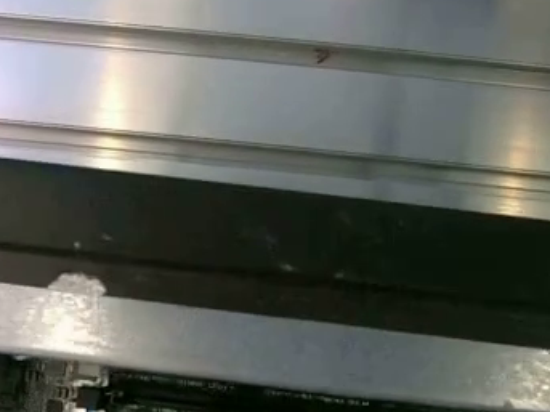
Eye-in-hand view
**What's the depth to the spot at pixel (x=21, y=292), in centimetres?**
Around 6.0 centimetres

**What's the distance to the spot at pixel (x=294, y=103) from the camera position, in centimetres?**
Around 24.7 centimetres

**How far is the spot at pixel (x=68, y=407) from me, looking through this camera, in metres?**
Around 0.207 metres

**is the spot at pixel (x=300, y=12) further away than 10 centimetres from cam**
Yes

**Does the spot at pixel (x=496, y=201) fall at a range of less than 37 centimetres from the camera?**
Yes

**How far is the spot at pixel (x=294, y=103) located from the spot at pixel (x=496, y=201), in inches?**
Around 3.3 inches

